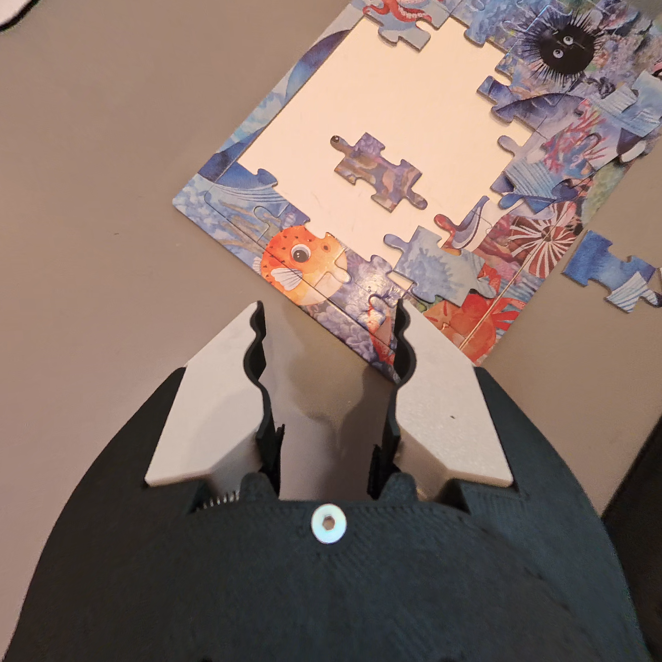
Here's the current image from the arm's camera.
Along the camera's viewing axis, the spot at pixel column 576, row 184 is 17.8 cm out.
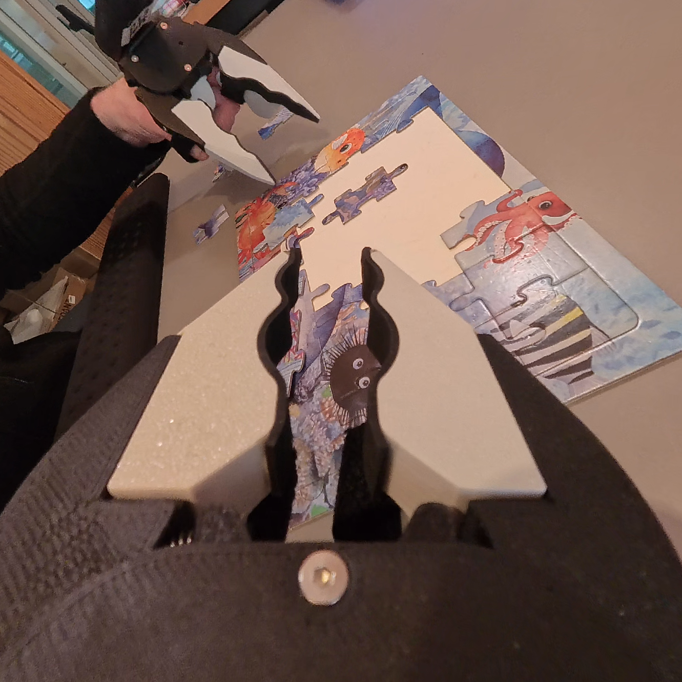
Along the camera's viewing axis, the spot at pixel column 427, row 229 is 25.3 cm out.
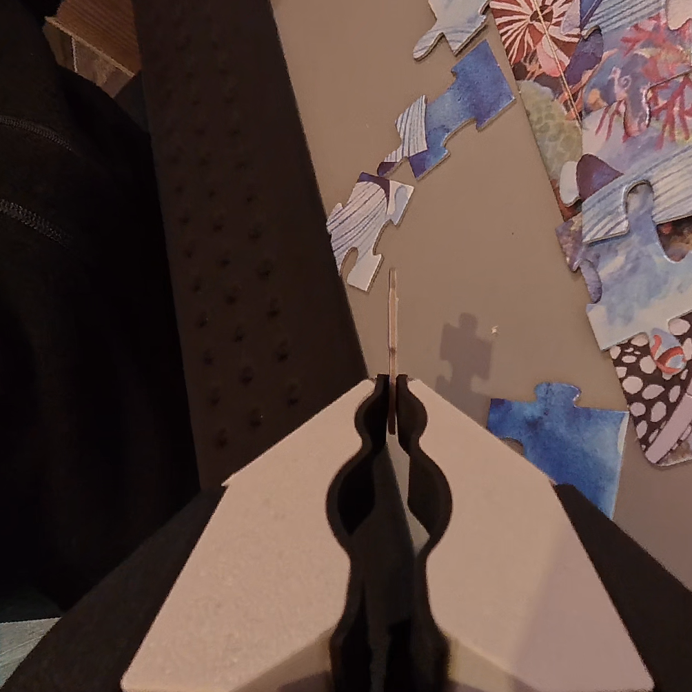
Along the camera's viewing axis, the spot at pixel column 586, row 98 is 19.9 cm out.
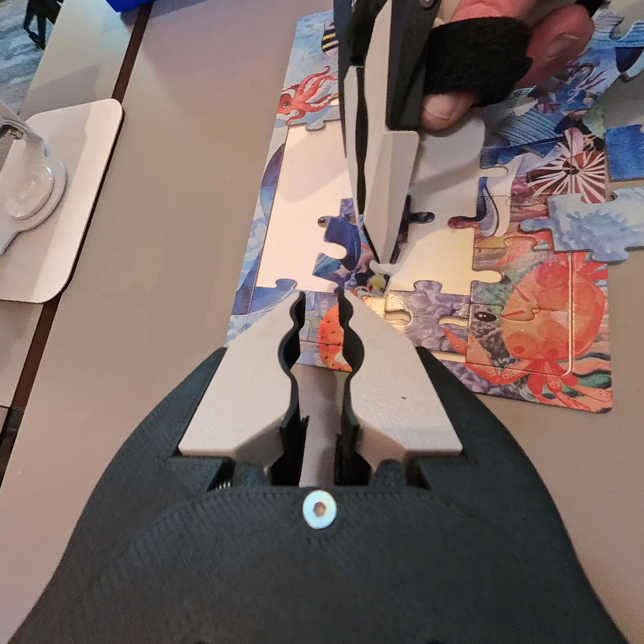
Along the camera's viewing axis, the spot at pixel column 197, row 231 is 22.0 cm out.
